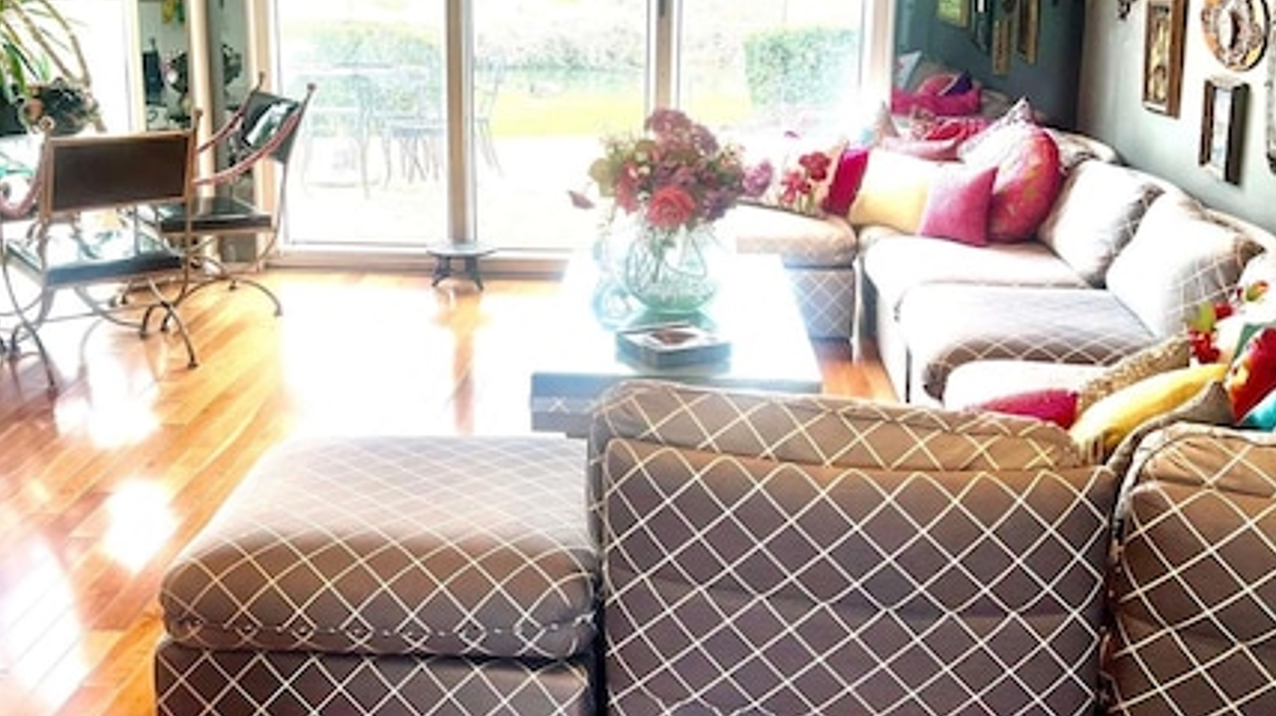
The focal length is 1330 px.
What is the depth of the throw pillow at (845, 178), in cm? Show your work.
Endpoints: (858, 147), (833, 216)
Physical span ≈ 30.7 cm
Span in pixels = √((858 − 833)² + (216 − 147)²) = 73 px
Distance = focal length × physical span / span in pixels = 1330 × 30.7 / 73 = 559.3 cm
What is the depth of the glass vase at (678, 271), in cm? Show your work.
Endpoints: (615, 266), (722, 266)
Physical span ≈ 30.6 cm
Span in pixels = 722 − 615 = 107 px
Distance = focal length × physical span / span in pixels = 1330 × 30.6 / 107 = 380.4 cm
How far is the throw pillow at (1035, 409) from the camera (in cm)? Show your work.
Endpoints: (977, 406), (1072, 426)
Physical span ≈ 18.3 cm
Span in pixels = √((1072 − 977)² + (426 − 406)²) = 97 px
Distance = focal length × physical span / span in pixels = 1330 × 18.3 / 97 = 250.9 cm
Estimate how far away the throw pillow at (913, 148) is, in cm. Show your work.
Endpoints: (877, 148), (958, 150)
Physical span ≈ 33.9 cm
Span in pixels = √((958 − 877)² + (150 − 148)²) = 81 px
Distance = focal length × physical span / span in pixels = 1330 × 33.9 / 81 = 556.6 cm
